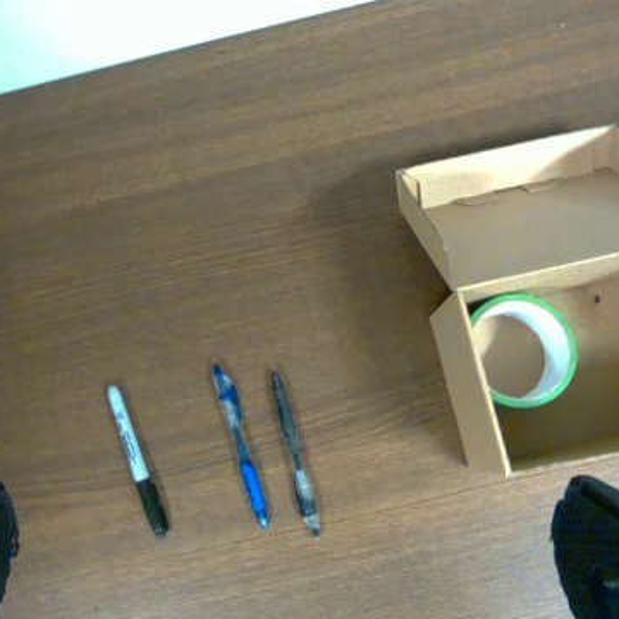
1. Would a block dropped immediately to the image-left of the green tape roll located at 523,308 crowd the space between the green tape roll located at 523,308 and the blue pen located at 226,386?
yes
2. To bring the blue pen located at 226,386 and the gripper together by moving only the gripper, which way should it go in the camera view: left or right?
left
